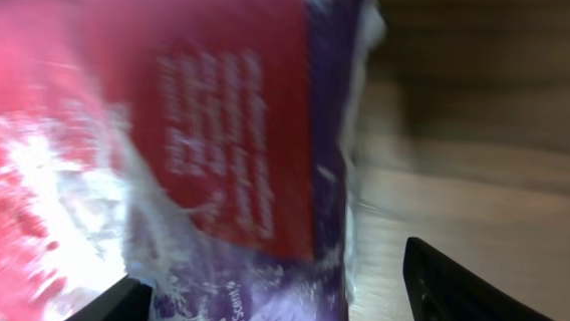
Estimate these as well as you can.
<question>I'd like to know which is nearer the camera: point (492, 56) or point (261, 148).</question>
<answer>Point (261, 148)</answer>
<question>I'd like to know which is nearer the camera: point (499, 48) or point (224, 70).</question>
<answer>Point (224, 70)</answer>
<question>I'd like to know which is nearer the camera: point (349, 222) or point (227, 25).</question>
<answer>Point (227, 25)</answer>
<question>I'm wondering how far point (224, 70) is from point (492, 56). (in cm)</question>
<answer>8.6 cm</answer>
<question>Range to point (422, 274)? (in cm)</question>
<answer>8.2 cm</answer>
